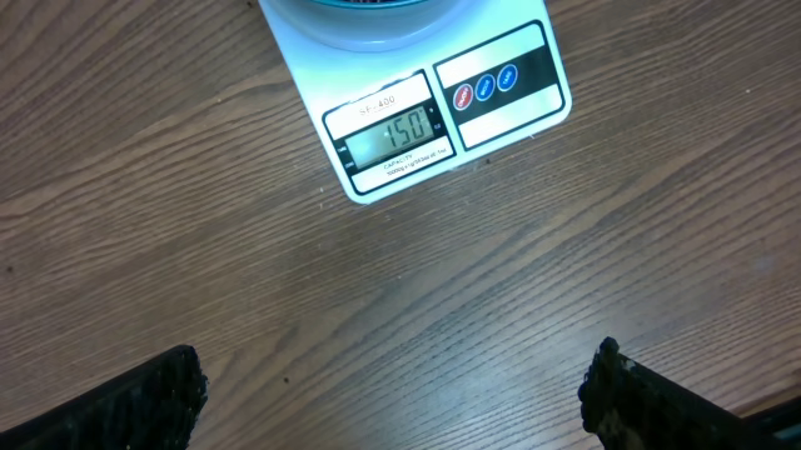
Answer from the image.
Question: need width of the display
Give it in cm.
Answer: 2.1 centimetres

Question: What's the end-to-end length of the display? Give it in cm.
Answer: 5.2 centimetres

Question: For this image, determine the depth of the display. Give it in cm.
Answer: 25.2 centimetres

